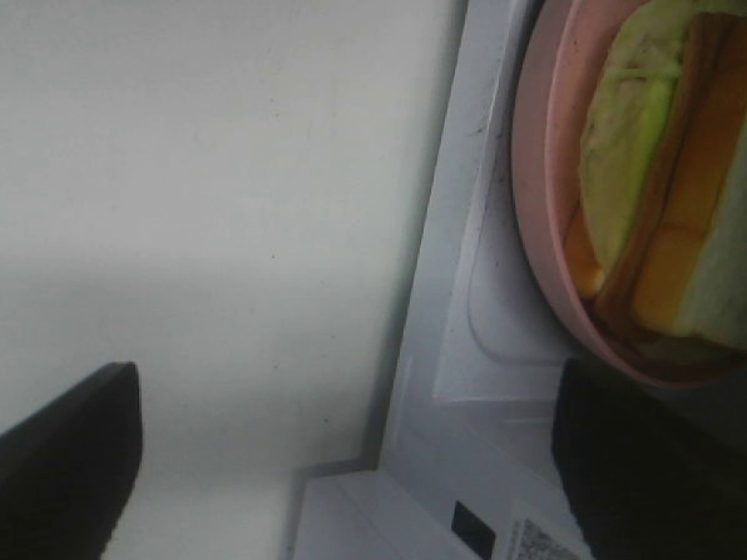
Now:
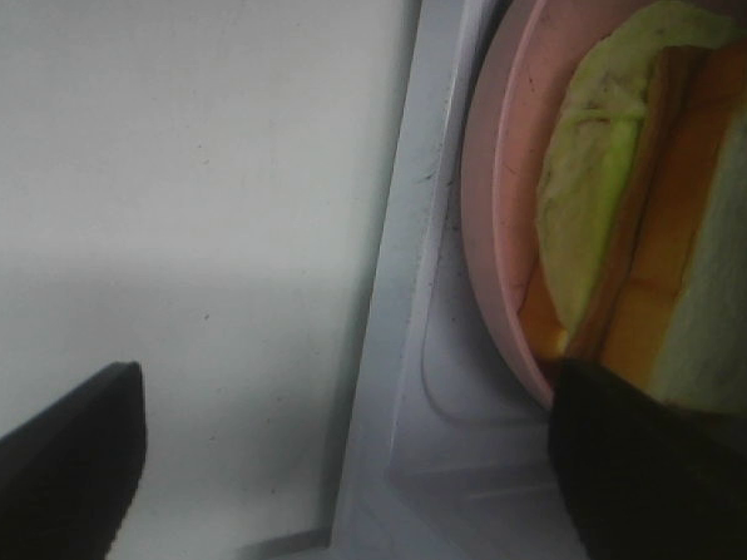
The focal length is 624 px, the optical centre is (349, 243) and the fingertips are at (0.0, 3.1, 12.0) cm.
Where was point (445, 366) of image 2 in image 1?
[488, 306]
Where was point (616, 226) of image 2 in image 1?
[651, 177]
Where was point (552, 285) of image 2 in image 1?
[591, 228]
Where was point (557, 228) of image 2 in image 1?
[597, 176]
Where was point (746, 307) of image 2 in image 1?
out of view
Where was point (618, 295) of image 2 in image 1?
[651, 236]
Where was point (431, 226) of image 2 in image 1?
[481, 175]
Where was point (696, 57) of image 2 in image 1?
[726, 23]
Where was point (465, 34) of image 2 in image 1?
out of view
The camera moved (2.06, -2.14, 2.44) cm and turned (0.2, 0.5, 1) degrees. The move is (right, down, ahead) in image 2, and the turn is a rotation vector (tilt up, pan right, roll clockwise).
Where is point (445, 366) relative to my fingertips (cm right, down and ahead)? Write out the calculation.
In image 1: (488, 306)
Lens distortion: small
Without the rotation = (488, 306) rotated by (-0.2, -0.5, -1) degrees = (483, 306)
Disparity in y = 306 - 366 = -60 px
Pixels from centre = 306 - 243 = 63 px
Depth = (focal length × move down - pixels from centre × move ahead) / disparity = (624 × (-2.14) - 63 × 2.44) / (-60) = (-1335.36 - 153.72) / (-60) = -1489.08 / (-60) = 24.8 cm
Right of the camera = (x - centre x) × depth / focal length = (445 - 349) × 24.8 / 624 = 3.8 cm
Down from the camera = (y - centre y) × depth / focal length = (366 - 243) × 24.8 / 624 = 4.9 cm
Offset = (right, down, depth) - fingertips = (3.8, 4.9, 24.8) - (0.0, 3.1, 12.0) = (3.8, 1.8, 12.8) cm
Between the fingers? no
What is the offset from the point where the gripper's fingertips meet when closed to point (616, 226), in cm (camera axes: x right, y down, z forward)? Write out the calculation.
In image 1: (651, 177)
Lens distortion: small
Without the rotation = (651, 177) rotated by (-0.2, -0.5, -1) degrees = (643, 174)
Disparity in y = 174 - 226 = -52 px
Pixels from centre = 174 - 243 = -69 px
Depth = (focal length × move down - pixels from centre × move ahead) / disparity = (624 × (-2.14) - (-69) × 2.44) / (-52) = (-1335.36 - (-168.36)) / (-52) = -1167 / (-52) = 22.4 cm
Right of the camera = (x - centre x) × depth / focal length = (616 - 349) × 22.4 / 624 = 9.6 cm
Down from the camera = (y - centre y) × depth / focal length = (226 - 243) × 22.4 / 624 = -0.6 cm
Offset = (right, down, depth) - fingertips = (9.6, -0.6, 22.4) - (0.0, 3.1, 12.0) = (9.6, -3.7, 10.4) cm
Between the fingers? no
